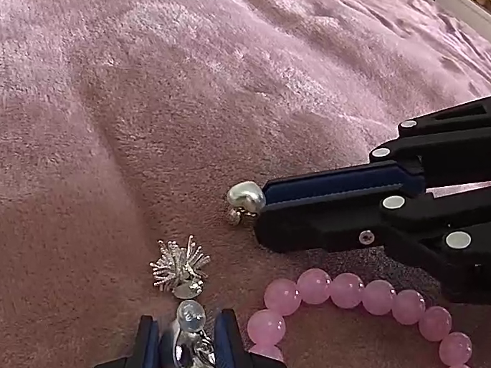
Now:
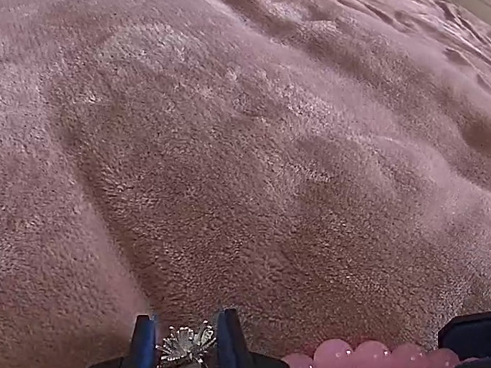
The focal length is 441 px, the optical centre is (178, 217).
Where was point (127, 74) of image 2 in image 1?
[143, 43]
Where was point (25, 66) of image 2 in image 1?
[49, 29]
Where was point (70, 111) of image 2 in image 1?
[90, 70]
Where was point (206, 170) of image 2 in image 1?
[211, 129]
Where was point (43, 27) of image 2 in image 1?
out of view
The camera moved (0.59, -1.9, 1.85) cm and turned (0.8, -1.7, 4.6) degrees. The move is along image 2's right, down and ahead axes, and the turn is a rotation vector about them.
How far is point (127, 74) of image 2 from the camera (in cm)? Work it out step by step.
Match in image 1: (143, 43)
Lens distortion: too large to triangulate
Estimated depth ≈ 21.7 cm
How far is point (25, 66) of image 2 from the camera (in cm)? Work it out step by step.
Match in image 1: (49, 29)
Lens distortion: too large to triangulate
Estimated depth ≈ 21.8 cm
